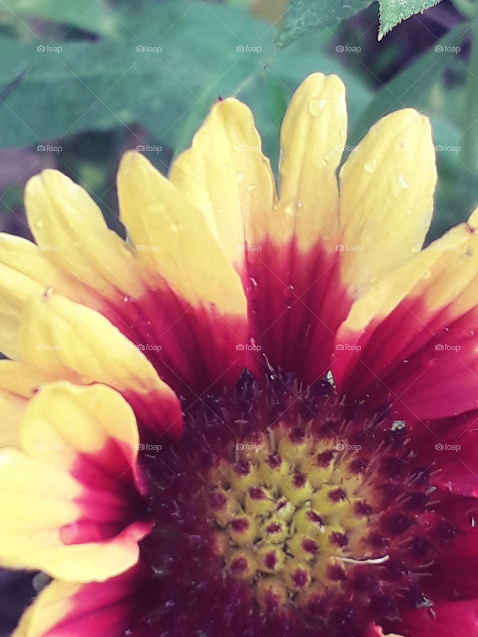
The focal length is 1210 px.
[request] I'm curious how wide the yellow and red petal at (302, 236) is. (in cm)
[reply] Approximately 0.7 centimetres.
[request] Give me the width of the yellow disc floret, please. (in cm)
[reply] Approximately 1.4 centimetres.
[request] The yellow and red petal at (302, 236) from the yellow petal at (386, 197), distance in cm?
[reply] Approximately 0.8 centimetres.
